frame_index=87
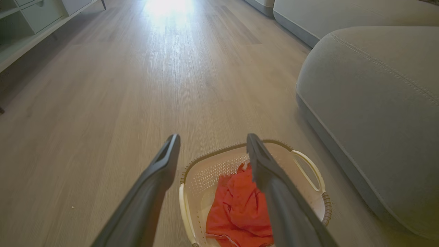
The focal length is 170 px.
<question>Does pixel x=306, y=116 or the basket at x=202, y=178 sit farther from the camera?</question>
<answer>pixel x=306, y=116</answer>
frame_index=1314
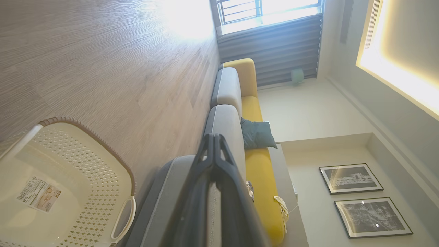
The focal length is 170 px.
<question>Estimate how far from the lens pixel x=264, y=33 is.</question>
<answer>approx. 3.359 metres</answer>
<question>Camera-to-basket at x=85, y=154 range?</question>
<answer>approx. 0.413 metres</answer>
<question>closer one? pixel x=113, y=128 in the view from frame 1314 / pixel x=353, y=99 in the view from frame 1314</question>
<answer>pixel x=113, y=128 in the view from frame 1314</answer>
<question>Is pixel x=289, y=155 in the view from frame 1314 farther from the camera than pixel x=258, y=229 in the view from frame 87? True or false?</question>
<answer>true</answer>
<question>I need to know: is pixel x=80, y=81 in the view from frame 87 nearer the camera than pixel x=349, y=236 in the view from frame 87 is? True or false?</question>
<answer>false</answer>
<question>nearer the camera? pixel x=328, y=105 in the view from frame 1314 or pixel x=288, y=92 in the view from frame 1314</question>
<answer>pixel x=328, y=105 in the view from frame 1314</answer>
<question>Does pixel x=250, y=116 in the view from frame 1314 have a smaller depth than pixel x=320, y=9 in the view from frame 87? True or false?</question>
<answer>false</answer>
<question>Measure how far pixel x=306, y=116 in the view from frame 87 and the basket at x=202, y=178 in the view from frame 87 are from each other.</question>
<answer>approx. 0.454 metres</answer>
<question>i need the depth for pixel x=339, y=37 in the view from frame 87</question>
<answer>approx. 0.475 metres</answer>
